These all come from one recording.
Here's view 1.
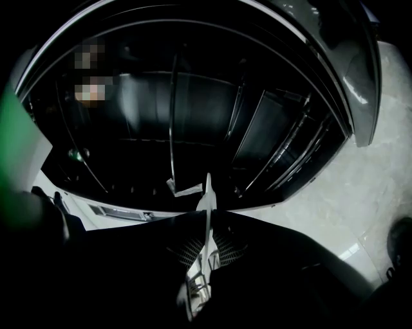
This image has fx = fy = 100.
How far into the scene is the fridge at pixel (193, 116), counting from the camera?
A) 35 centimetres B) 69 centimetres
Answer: A)
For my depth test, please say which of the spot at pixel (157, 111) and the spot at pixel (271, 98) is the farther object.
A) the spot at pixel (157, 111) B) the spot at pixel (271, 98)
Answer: A)
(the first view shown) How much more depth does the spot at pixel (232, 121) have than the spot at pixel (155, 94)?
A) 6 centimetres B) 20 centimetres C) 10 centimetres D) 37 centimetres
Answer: C)
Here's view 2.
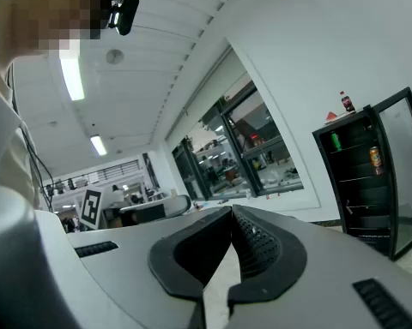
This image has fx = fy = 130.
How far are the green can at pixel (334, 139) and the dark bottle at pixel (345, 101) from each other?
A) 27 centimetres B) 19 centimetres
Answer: A)
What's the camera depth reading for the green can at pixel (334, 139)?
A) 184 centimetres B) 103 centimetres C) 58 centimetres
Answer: C)
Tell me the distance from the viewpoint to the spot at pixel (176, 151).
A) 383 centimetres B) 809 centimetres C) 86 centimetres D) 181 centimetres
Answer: A)
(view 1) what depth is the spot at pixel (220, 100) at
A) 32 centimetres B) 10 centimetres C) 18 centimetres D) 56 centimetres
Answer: A)
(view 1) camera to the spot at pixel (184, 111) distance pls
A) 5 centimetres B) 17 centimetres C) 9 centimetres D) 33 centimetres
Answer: D)
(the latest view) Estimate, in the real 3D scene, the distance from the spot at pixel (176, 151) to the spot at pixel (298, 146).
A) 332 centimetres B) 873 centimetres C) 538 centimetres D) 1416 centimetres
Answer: A)
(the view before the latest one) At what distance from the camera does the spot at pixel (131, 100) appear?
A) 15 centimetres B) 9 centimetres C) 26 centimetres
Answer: C)
